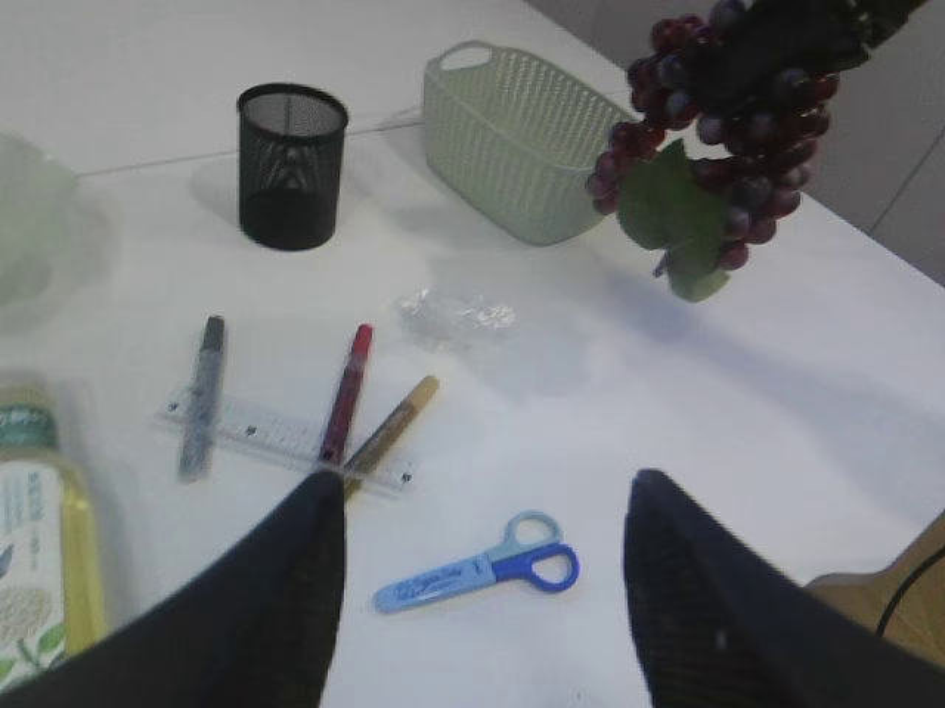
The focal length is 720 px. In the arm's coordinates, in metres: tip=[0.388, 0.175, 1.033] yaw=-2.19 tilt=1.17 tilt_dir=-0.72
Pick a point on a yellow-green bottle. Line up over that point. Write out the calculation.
Yellow-green bottle: at (50, 578)
Spot straight below the gripper: below the image
Offset right in the image ≈ -0.135 m
Offset up in the image ≈ 0.087 m
Image right, in the arm's axes = (cos(yaw), sin(yaw)) = (cos(-2.19), sin(-2.19)) = (-0.580, -0.814)
Image up, in the arm's axes = (-sin(yaw), cos(yaw)) = (0.814, -0.580)
Move = offset right · image right + offset up · image up = -0.135 · (-0.580, -0.814) + 0.087 · (0.814, -0.580) = (0.149, 0.059) m
New position = tip + move = (0.388, 0.175) + (0.149, 0.059) = (0.537, 0.234) m
Length of the move = √(0.149² + 0.059²) = 0.160 m
Lined up to begin with (within 0.02 m)? 0.160 ≥ 0.02, so no
